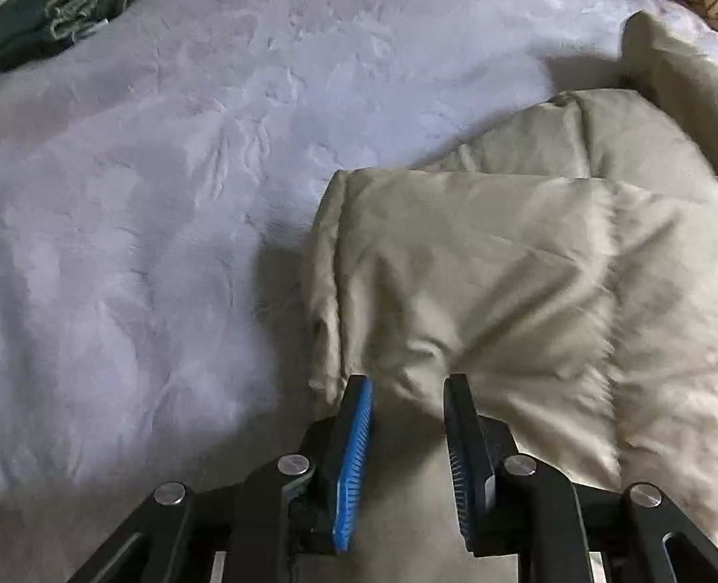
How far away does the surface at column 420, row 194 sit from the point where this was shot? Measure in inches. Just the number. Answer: 5.6
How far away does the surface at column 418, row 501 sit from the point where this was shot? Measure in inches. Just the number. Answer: 4.0
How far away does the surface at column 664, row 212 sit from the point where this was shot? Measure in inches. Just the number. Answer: 4.8
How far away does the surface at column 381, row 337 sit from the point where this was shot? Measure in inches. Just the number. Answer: 5.1
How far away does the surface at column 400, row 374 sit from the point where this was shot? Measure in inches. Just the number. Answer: 4.9
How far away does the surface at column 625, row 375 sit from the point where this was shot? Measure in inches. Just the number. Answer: 4.2
